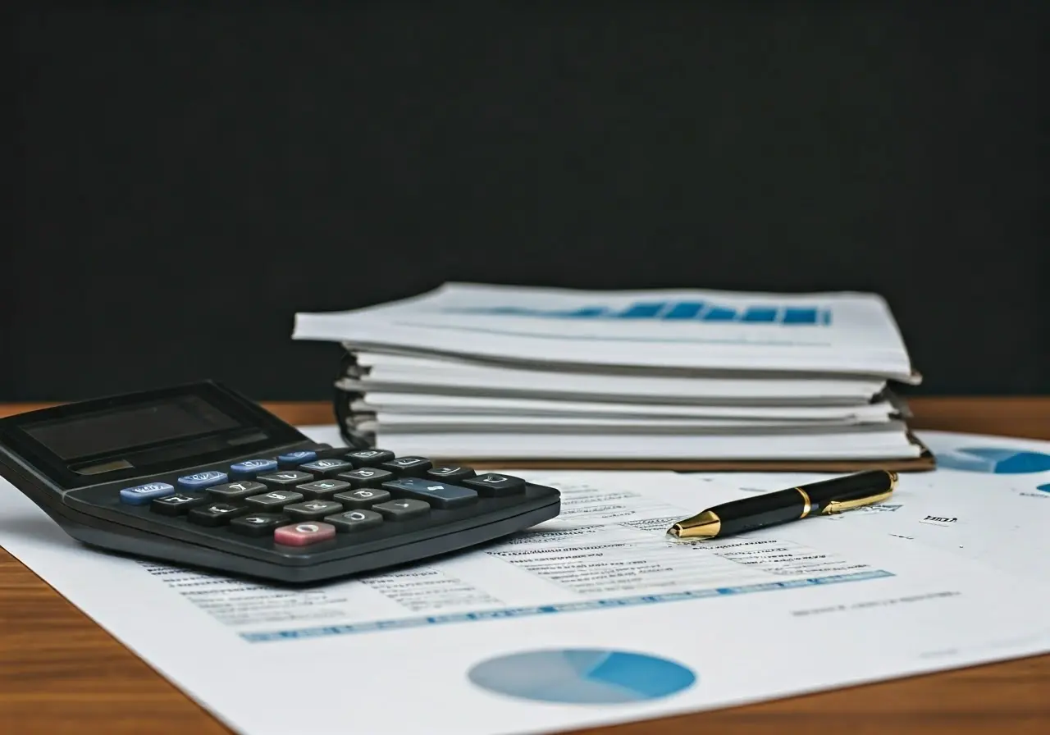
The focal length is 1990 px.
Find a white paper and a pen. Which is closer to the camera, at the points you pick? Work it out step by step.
White paper: at (629, 338), depth ≈ 92.3 cm
Pen: at (788, 505), depth ≈ 76.2 cm
Compare the depths: 76.2 < 92.3
Closer: pen
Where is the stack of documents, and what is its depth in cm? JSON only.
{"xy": [629, 378], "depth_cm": 90.7}
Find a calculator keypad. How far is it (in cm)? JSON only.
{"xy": [321, 495], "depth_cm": 71.5}
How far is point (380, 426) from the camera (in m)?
0.91
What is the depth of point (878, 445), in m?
0.89
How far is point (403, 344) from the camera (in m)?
0.91
